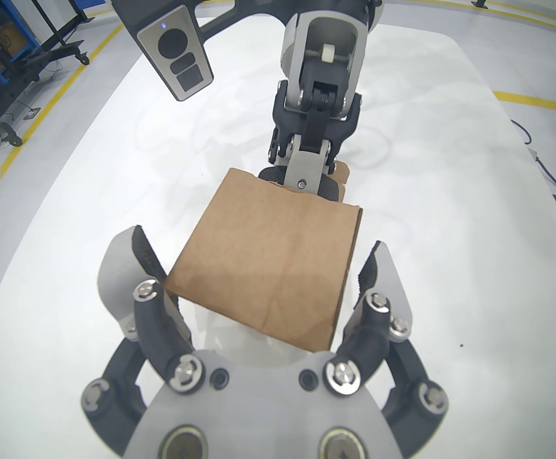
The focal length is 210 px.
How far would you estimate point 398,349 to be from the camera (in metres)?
0.08

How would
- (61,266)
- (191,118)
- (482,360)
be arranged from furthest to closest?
(191,118), (61,266), (482,360)

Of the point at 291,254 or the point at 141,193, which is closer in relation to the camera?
the point at 291,254

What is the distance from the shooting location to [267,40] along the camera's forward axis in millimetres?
355

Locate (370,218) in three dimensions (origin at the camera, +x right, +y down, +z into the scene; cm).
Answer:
(10.1, -1.4, 20.0)

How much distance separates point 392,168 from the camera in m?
0.23

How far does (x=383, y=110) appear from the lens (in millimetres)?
270

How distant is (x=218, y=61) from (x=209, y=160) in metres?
0.22

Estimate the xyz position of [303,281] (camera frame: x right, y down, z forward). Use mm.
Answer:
(17, 22, 96)

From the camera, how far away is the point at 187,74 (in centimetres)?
13.7

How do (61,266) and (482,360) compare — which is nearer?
(482,360)

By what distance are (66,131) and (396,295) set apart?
1.93 m

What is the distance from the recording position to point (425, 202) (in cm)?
20.7

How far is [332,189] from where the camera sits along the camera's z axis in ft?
0.48

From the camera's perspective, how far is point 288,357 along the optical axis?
0.489 ft

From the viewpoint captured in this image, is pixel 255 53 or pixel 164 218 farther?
pixel 255 53

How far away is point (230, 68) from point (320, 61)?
284 mm

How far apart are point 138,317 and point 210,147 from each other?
8.67 inches

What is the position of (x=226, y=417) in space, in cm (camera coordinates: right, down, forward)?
(-1.0, 4.6, 5.0)

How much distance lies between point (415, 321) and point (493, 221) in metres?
0.14

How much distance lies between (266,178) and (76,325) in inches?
7.84

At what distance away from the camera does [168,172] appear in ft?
0.76

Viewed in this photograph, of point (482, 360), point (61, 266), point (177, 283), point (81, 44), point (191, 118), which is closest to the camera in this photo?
point (177, 283)
